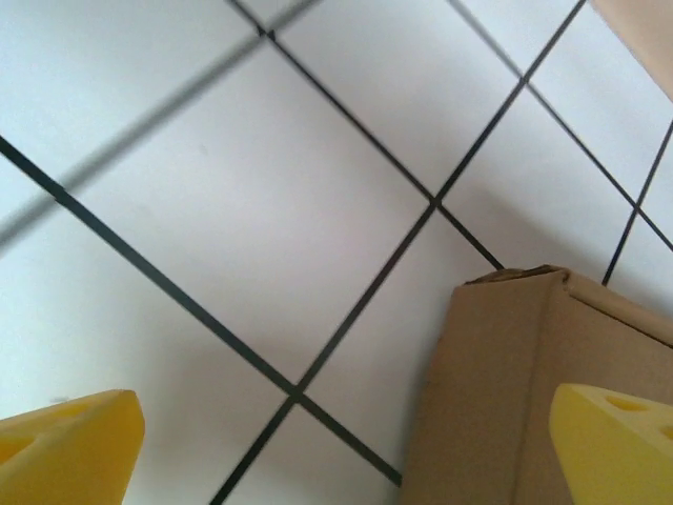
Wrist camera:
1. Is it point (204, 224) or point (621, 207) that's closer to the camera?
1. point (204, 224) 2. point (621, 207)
1
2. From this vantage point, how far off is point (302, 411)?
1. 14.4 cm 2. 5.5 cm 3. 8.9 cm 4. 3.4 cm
1
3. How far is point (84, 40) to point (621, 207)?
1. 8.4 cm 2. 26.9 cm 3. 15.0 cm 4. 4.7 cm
2
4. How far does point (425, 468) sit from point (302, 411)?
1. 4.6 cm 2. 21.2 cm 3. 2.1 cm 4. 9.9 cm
1
